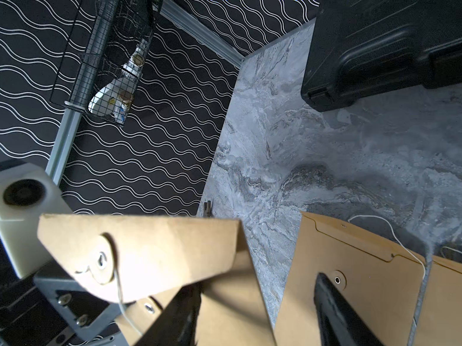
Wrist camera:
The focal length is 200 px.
**Distance the end effector must still advance to draw even with the black tool case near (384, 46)? A rough figure will do. Say it as you would aloud.**
Two hundred twenty-nine millimetres

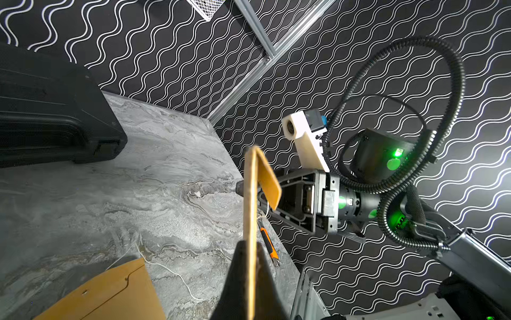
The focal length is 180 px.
**Distance the end effector must still advance to draw even with the black plastic tool case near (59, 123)? A rough figure will do. Say it as you would aloud.**
One hundred eighty-seven millimetres

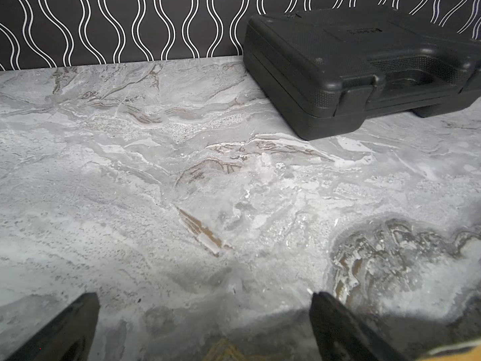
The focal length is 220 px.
**Distance the end effector must still advance to draw even with the black tool case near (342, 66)? A rough figure will do. Say it as you would aloud.**
One hundred seventy millimetres

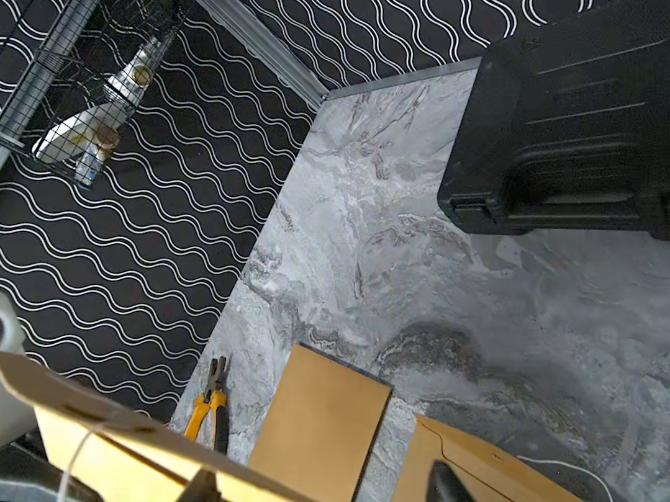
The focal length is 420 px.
**Distance the end effector must still advance to draw even with the black tool case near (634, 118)? A rough figure will do. Say it as you would aloud.**
Two hundred fifty millimetres

